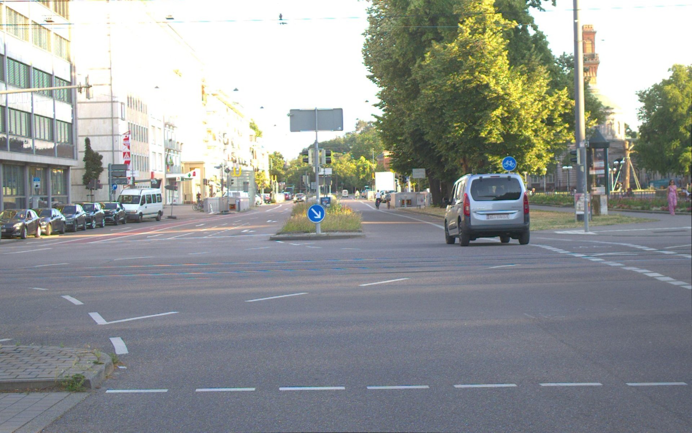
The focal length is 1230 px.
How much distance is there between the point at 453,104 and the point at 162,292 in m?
42.2

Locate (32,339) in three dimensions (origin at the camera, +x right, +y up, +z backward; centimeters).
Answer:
(-346, -141, -1375)

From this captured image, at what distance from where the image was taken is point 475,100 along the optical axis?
196 feet

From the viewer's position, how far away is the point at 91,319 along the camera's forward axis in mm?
15727

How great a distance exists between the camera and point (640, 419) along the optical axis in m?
8.66

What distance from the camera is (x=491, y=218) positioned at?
30.8m

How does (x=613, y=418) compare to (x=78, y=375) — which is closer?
(x=613, y=418)

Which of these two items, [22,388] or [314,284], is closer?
[22,388]

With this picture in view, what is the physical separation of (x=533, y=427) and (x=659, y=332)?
19.2 feet

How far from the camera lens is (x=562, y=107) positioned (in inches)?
2385

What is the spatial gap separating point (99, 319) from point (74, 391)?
19.8 feet

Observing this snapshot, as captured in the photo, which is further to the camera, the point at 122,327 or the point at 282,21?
the point at 282,21

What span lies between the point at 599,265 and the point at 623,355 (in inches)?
448

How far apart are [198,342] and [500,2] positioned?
48.2 meters

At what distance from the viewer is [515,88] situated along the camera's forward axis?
187 ft

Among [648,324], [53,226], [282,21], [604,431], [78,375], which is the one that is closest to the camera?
[604,431]

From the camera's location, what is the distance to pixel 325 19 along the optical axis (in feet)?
86.9

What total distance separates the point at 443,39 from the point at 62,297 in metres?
52.5

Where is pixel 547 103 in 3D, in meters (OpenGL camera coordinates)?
(9.42, 4.97, -57.03)

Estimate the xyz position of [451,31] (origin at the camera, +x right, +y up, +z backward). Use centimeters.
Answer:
(601, 997, -6868)

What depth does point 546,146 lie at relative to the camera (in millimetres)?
57417

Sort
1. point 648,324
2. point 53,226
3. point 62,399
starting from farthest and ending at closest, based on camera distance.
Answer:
point 53,226 → point 648,324 → point 62,399

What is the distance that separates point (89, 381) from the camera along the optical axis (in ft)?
32.5
